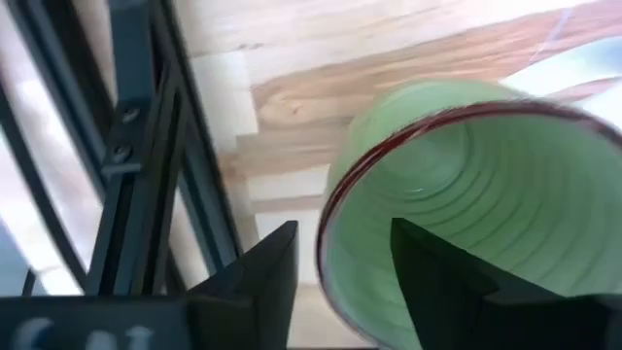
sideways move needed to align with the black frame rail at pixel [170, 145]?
About 8.1 centimetres to the left, I think.
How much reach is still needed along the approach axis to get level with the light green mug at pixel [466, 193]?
Looks like 3.2 centimetres.
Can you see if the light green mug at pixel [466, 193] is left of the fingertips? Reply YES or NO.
NO
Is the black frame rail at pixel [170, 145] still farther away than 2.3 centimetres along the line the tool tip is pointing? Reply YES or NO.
YES
